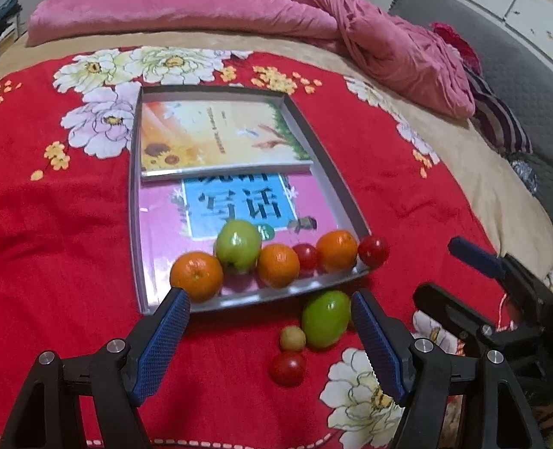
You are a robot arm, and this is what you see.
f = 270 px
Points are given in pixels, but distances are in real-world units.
pixel (455, 212)–pixel (421, 62) distance - 18.2 inches.
d(pixel (483, 295), pixel (461, 307)) - 12.2 inches.
which nearer pixel (455, 212) or pixel (483, 295) - Pixel (483, 295).
